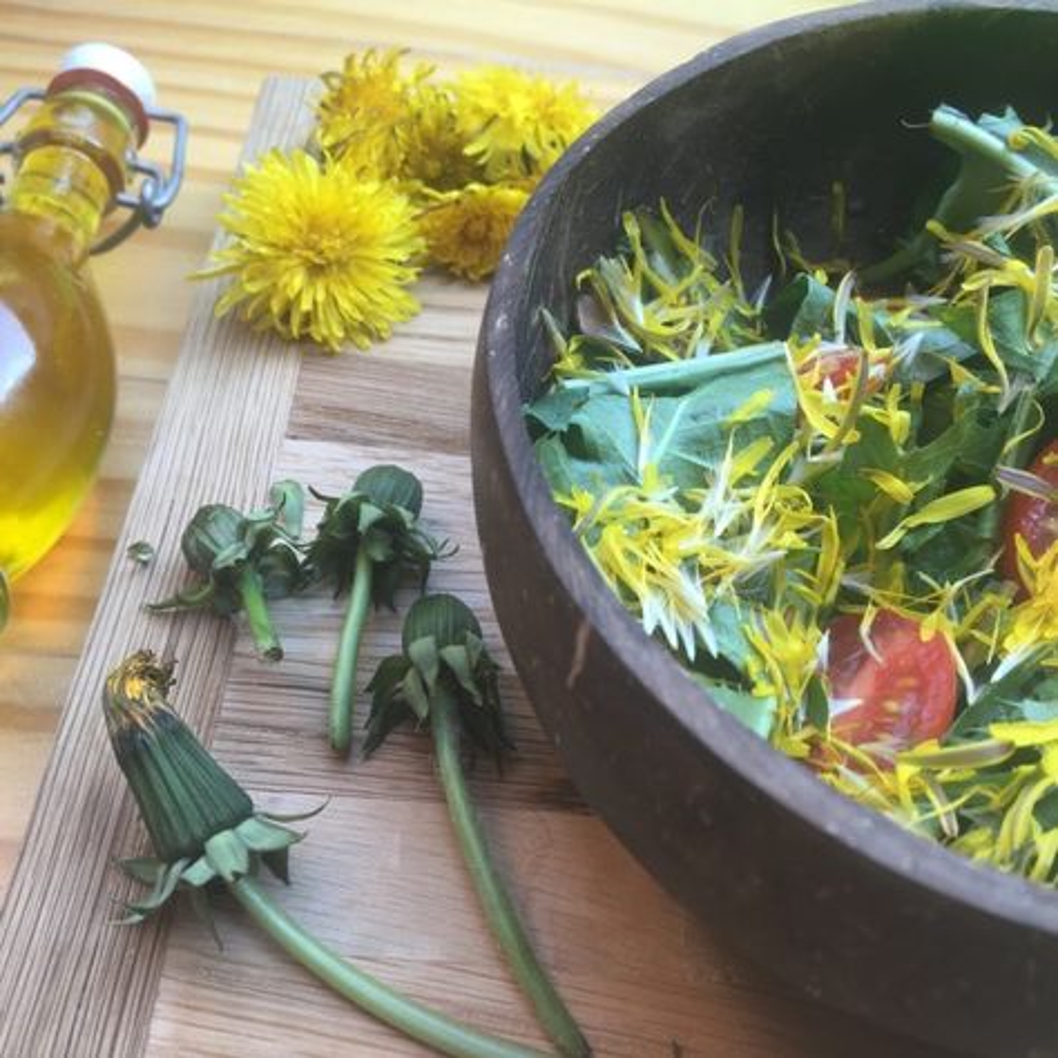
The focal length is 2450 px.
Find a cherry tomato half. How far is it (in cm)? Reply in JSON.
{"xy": [889, 681], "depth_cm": 35.3}
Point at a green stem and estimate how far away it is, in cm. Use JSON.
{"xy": [679, 371], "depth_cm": 38.3}
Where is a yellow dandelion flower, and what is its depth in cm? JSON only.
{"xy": [318, 251], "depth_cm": 44.0}
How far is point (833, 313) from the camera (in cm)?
39.5
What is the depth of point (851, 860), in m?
0.294
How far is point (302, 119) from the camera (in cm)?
49.4
